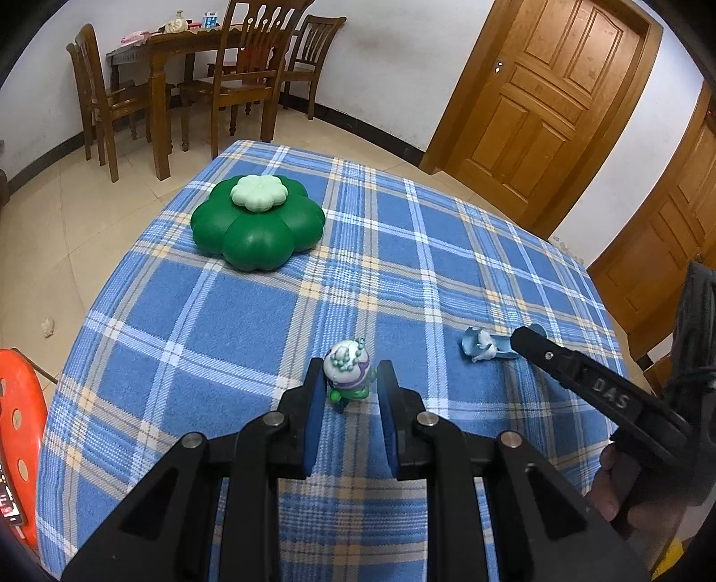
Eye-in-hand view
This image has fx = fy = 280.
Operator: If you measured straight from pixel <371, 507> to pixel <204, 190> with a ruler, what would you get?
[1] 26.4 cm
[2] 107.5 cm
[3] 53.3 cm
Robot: 1
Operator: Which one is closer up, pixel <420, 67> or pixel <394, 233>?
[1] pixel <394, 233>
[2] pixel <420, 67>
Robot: 1
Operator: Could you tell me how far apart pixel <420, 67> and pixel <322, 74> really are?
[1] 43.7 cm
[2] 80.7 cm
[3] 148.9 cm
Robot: 2
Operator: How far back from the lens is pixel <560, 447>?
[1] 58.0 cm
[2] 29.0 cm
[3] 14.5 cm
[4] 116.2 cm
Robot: 3
